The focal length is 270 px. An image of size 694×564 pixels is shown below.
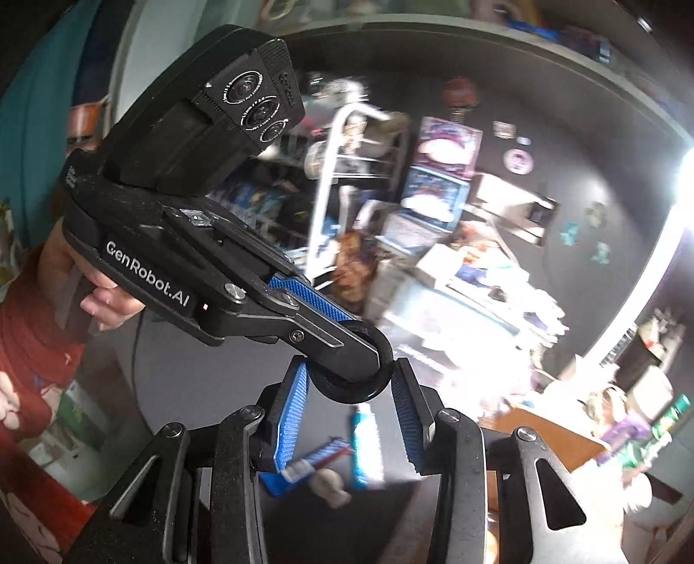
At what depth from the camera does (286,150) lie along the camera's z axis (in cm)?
38.6

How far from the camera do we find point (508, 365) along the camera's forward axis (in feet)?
1.08

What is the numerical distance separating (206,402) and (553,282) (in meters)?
0.64

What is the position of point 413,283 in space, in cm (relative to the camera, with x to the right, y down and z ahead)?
(10.3, -2.0, 40.3)

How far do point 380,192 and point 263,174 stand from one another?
0.866 ft

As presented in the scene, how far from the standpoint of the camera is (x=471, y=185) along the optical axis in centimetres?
47.1

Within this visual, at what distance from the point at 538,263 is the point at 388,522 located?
0.51 meters

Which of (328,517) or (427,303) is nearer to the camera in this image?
(328,517)

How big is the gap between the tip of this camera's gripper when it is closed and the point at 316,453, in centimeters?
20.2

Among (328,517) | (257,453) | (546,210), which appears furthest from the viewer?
(546,210)

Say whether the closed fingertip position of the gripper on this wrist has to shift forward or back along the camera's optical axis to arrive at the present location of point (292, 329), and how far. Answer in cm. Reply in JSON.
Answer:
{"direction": "back", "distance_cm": 3.9}

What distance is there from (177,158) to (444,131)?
0.39 meters

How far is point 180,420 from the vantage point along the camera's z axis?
0.26 metres

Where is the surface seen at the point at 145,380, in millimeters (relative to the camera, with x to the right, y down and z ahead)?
(-286, 120, 287)

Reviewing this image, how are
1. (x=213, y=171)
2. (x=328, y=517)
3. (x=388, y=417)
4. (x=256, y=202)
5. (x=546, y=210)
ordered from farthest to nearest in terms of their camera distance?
(x=256, y=202)
(x=546, y=210)
(x=388, y=417)
(x=328, y=517)
(x=213, y=171)

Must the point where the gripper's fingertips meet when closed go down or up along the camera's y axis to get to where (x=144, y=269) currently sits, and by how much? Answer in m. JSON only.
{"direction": "up", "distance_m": 0.043}

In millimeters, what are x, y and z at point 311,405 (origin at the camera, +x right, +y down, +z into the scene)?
(-48, 147, 337)

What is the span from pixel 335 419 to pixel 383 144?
1.631ft

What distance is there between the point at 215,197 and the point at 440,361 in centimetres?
59.9

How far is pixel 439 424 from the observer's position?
74 mm

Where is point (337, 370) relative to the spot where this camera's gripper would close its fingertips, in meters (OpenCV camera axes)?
(-0.005, -0.005, -0.018)

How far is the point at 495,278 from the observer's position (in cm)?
39.2

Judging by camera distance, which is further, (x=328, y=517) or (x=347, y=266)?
(x=347, y=266)

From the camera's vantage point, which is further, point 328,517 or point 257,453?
point 328,517

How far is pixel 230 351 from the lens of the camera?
1.245 feet

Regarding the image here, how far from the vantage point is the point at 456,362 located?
0.36 m

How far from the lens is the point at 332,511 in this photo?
22.0cm
